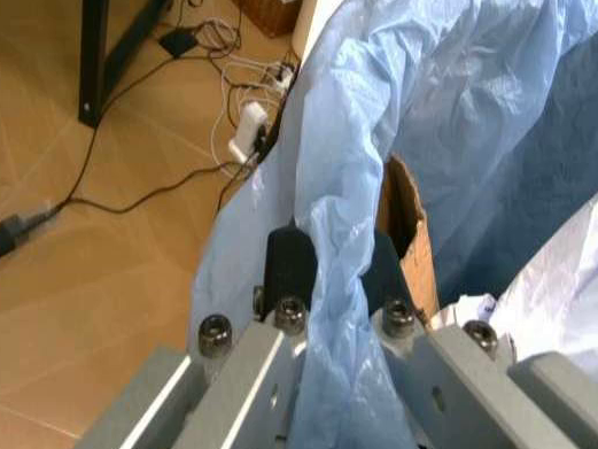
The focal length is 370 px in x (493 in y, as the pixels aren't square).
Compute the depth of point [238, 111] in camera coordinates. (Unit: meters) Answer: 1.530 meters.
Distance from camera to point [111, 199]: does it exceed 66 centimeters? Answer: Yes.
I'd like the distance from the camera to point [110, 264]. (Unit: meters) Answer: 0.982 meters.
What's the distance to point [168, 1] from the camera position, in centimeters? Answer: 160.3 centimeters.
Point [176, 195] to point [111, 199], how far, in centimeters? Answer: 18.9 centimeters.
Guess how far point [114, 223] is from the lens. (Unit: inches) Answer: 41.0 inches.
